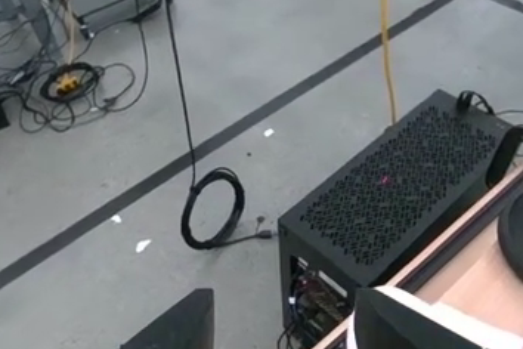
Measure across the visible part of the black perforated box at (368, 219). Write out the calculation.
Actual size ≈ 65.4 cm
Opposite edges: (282, 291), (491, 117)
Size in the image = √((491 − 282)² + (291 − 117)²) = 272 px
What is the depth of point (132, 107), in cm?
219.9
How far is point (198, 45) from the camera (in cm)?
244.9
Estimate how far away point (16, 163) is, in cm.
205.1
